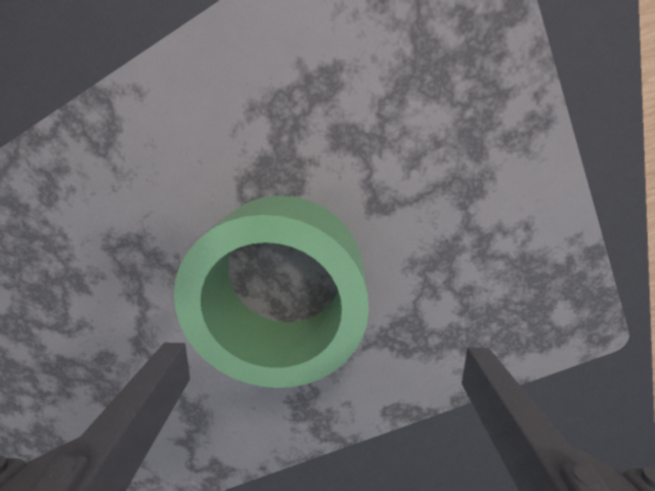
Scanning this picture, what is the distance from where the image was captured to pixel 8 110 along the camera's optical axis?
19.9cm

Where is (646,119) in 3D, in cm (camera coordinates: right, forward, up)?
(76.1, 81.2, 30.2)

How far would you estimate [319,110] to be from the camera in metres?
0.193

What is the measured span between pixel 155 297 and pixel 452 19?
24.7 centimetres

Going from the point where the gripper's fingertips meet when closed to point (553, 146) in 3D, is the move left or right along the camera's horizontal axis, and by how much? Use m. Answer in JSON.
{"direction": "right", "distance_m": 0.130}

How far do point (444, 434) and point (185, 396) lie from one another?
20.6 centimetres

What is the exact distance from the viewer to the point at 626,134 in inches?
7.55

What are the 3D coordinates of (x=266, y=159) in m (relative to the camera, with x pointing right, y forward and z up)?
(-0.036, 0.203, 0.052)

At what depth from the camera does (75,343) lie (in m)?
0.252

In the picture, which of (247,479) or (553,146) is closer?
(553,146)

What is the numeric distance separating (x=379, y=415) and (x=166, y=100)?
0.862 ft

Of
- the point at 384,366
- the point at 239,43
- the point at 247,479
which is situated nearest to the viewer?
the point at 239,43

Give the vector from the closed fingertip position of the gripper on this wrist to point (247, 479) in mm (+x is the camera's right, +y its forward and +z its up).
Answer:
(-69, 170, -159)

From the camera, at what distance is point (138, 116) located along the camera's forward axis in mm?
197

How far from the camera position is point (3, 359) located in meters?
0.259

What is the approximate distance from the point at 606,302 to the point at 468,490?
0.194m

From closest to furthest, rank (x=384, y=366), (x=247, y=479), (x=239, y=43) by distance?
1. (x=239, y=43)
2. (x=384, y=366)
3. (x=247, y=479)

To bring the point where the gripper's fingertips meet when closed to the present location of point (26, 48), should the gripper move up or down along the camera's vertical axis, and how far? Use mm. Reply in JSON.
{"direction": "up", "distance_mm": 152}

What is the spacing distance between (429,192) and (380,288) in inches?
2.77

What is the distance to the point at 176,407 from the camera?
26.9 cm

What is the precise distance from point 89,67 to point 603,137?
291 millimetres

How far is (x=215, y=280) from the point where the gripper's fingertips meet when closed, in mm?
106

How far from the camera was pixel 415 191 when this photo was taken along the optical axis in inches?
8.12

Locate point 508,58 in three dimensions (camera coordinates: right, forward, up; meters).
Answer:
(0.096, 0.181, 0.099)

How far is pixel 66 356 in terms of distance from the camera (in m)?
0.256

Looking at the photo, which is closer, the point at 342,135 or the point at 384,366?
the point at 342,135
